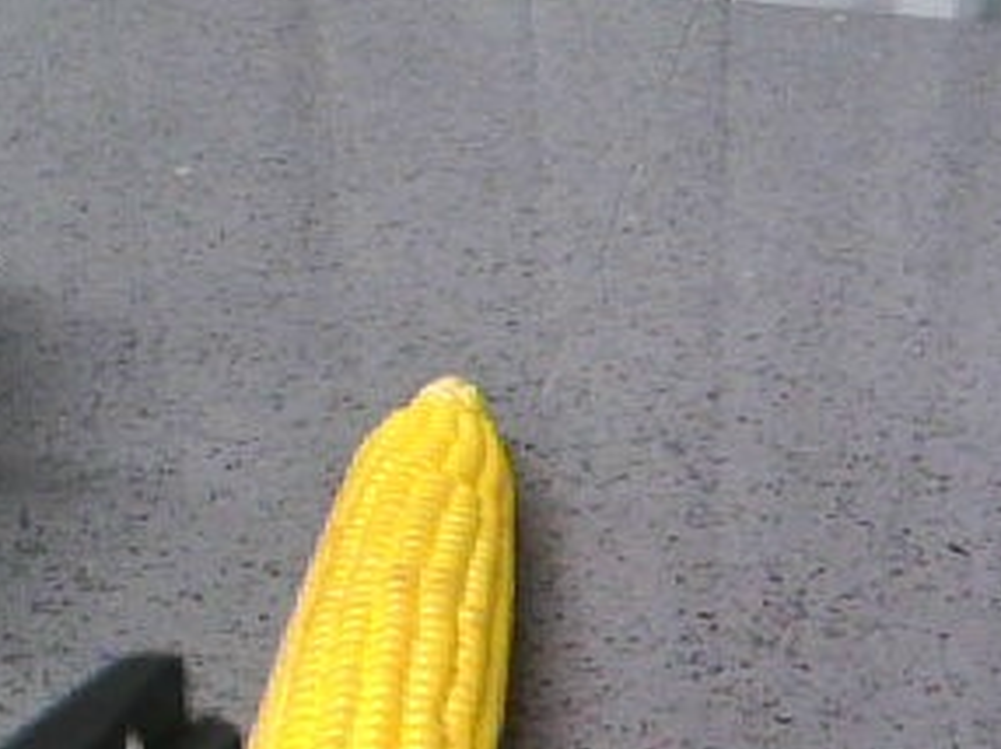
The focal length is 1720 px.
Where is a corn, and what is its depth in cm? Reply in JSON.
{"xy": [386, 680], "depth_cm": 34.3}
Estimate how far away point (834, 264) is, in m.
0.581
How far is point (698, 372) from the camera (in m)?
0.522
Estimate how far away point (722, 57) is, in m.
0.715
